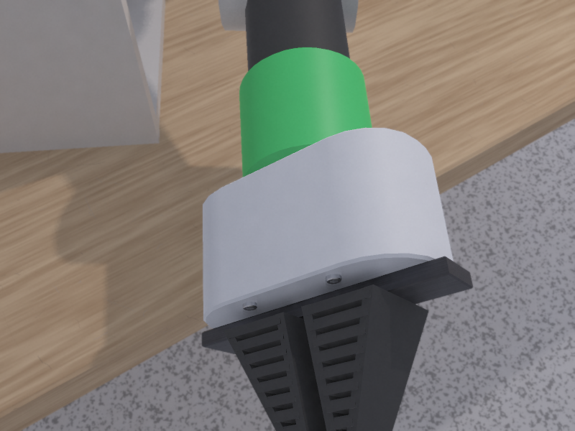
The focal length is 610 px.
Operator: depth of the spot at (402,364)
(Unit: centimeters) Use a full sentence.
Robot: Along the camera's viewing axis, the spot at (402,364) is 19.3 centimeters out.
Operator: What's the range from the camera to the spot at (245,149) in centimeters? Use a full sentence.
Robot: The camera is separated from the spot at (245,149) by 22.7 centimeters.
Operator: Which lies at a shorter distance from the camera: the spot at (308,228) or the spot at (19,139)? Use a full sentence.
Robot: Between the spot at (308,228) and the spot at (19,139), the lens is nearest to the spot at (308,228).
